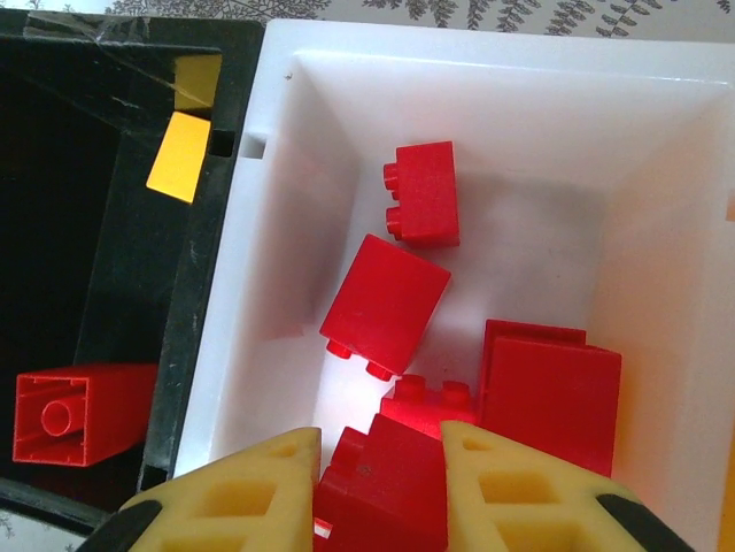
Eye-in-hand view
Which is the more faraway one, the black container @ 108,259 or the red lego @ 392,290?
the black container
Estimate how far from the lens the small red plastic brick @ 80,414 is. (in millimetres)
around 165 millimetres
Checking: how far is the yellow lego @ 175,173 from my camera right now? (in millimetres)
around 171 millimetres
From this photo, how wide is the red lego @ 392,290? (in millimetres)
around 31 millimetres
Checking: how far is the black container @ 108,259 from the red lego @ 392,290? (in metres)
around 0.15 metres
